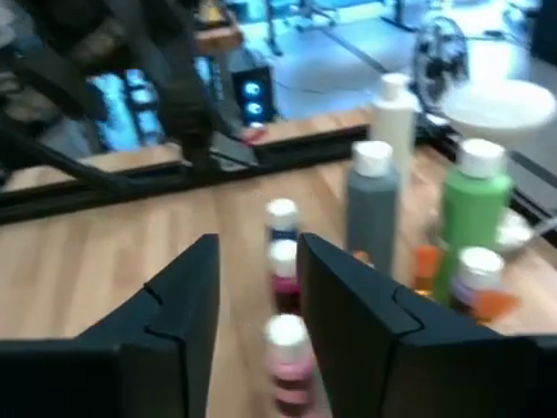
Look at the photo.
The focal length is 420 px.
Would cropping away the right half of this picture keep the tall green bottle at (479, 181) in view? no
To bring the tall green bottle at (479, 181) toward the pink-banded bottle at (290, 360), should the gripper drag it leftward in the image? yes
